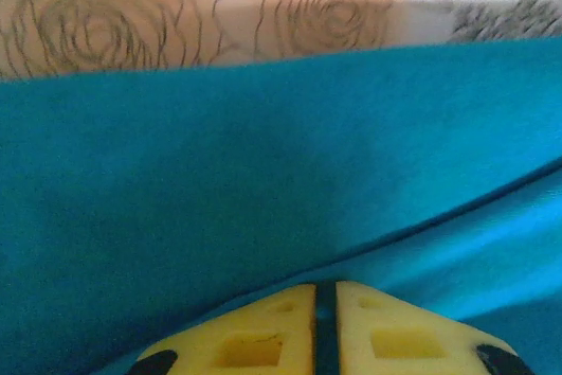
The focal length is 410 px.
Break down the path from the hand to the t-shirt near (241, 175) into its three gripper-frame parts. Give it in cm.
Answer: left by 1.7 centimetres; up by 3.3 centimetres; forward by 0.1 centimetres
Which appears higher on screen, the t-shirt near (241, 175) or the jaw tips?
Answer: the t-shirt near (241, 175)
